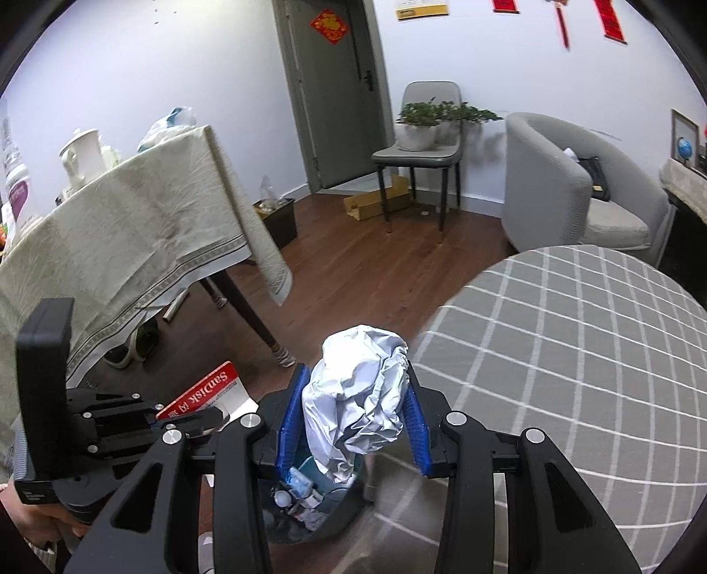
Operator: Is the crumpled paper ball at pixel 358,397 set back farther from the camera than the checked worktop at pixel 574,331?
[A] No [B] Yes
Robot: [A]
Operator: Is the dark trash bin at pixel 309,507 set back farther from the camera than the spot at 251,263?
[A] No [B] Yes
Robot: [A]
Operator: Is the spot at 421,352 set back farther from the camera than the spot at 180,245?
[A] No [B] Yes
Robot: [A]
